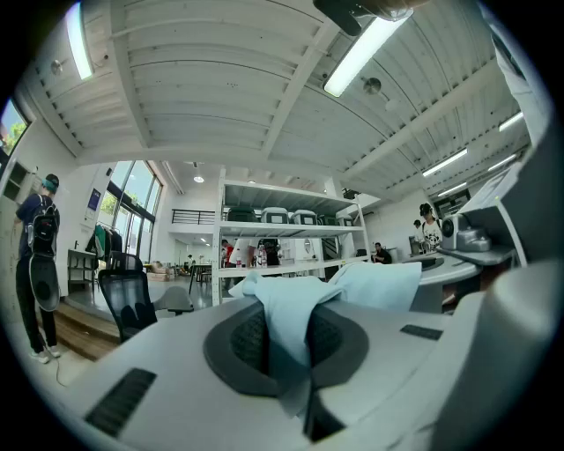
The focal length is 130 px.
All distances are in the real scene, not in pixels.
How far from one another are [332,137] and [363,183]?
188.3 cm

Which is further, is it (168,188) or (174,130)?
(168,188)

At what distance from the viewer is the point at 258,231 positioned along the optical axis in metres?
1.515

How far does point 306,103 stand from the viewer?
4.466 feet

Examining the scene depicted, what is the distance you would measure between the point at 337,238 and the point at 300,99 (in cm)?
225.3

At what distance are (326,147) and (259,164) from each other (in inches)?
48.94

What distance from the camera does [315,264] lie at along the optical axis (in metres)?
1.316

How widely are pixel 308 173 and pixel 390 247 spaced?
4611 millimetres

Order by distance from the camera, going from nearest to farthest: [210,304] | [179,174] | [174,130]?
1. [174,130]
2. [210,304]
3. [179,174]

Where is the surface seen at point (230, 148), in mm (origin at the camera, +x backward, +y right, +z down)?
(-1894, -800, -1193)

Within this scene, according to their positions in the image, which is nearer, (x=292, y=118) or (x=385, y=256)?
(x=292, y=118)

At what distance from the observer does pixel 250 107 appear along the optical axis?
1.374 metres

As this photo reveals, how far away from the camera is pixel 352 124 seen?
163.2 cm

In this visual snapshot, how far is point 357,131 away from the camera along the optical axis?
5.750 ft

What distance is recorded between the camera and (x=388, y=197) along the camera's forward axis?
371.2 cm

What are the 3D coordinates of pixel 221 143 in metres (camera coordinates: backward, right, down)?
(-1.844, -0.943, -1.280)

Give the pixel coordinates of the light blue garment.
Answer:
(286,308)

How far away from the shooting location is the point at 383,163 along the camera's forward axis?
2455mm
